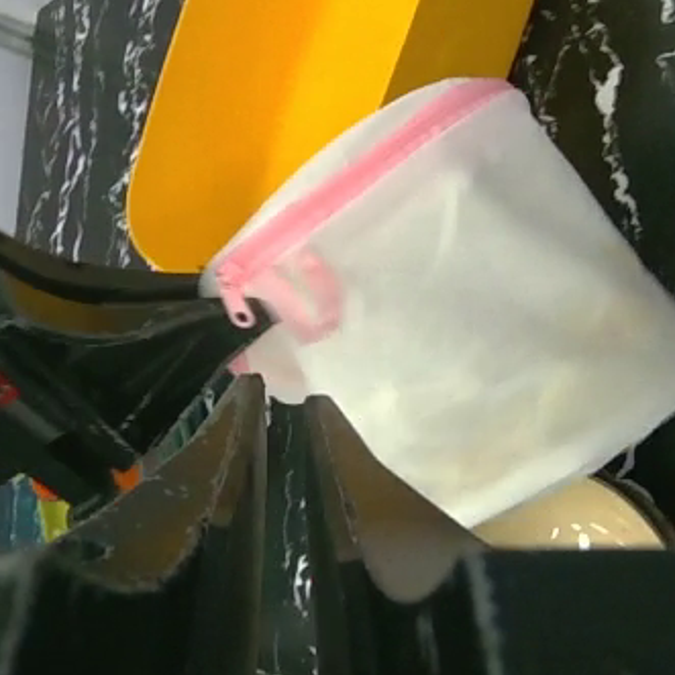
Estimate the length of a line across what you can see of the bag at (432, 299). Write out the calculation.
Real size: about 14.7 cm
Edges: (320, 151), (567, 478)
Size in the image = sqrt((567 - 320)^2 + (478 - 151)^2) = 410 px
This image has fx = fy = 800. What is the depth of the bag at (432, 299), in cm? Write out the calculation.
Depth = focal length * real size / size in the image = 800 * 14.7 / 410 = 28.7 cm
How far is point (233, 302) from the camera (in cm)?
29.4
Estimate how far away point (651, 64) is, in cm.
43.6
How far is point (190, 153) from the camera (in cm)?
58.6
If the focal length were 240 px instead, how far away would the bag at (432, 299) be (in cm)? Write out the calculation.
Depth = focal length * real size / size in the image = 240 * 14.7 / 410 = 8.6 cm
